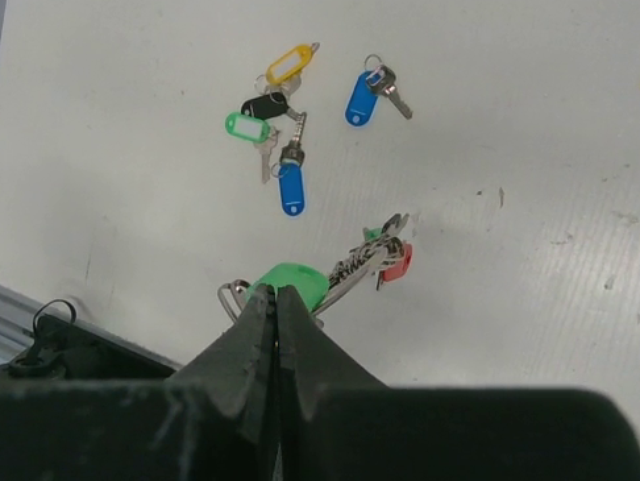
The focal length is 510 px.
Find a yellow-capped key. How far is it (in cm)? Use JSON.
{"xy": [290, 65], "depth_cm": 46.9}
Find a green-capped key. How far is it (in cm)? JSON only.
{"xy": [249, 128], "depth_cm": 48.7}
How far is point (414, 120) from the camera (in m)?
0.427
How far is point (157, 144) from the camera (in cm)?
53.8
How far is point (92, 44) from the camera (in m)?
0.573
